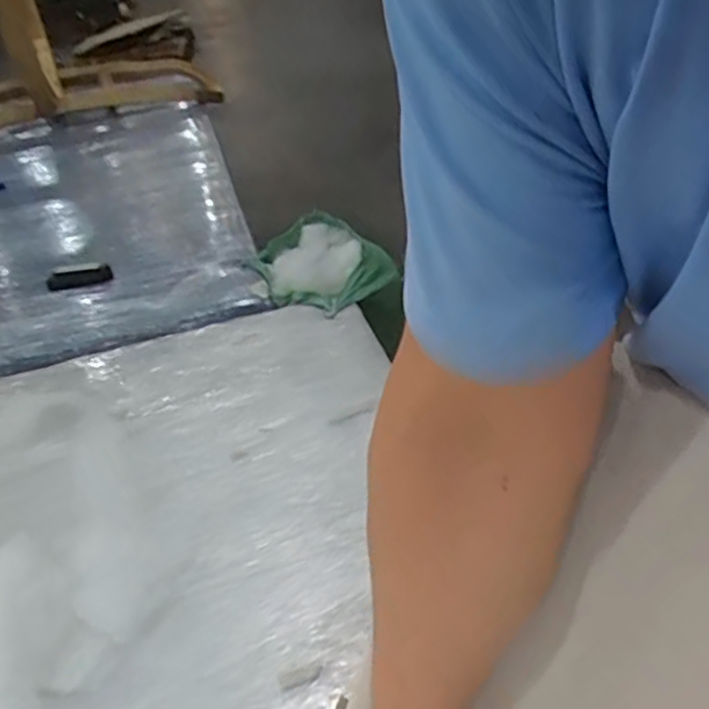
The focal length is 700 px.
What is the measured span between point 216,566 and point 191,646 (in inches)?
3.50

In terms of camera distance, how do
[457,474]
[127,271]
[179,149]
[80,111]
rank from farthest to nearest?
[80,111] → [179,149] → [127,271] → [457,474]

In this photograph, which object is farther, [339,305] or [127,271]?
[127,271]

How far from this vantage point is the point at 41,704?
0.60 metres

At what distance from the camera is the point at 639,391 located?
0.35m

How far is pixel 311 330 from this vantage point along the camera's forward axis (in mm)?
1056

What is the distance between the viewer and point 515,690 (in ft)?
1.29

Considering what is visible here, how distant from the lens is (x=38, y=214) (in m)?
1.62

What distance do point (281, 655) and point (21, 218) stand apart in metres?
1.30

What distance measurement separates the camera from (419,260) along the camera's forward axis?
11.60 inches

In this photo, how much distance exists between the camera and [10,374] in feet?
3.42

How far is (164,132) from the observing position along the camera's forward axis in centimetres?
197.0

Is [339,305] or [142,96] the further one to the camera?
[142,96]

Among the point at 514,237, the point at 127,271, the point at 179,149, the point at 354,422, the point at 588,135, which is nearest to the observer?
the point at 588,135

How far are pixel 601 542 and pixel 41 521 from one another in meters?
0.63

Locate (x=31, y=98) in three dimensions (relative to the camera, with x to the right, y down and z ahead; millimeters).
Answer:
(-1030, -814, 2227)

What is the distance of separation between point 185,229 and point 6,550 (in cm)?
80.7

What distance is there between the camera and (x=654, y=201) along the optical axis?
228 mm

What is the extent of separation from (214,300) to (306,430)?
36.0 centimetres

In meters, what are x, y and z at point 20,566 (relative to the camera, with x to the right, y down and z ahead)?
(-0.339, 0.215, 0.711)

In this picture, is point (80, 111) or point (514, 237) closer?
point (514, 237)

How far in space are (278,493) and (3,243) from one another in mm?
973

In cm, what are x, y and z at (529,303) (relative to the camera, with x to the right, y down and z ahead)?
(6.7, -2.0, 26.7)
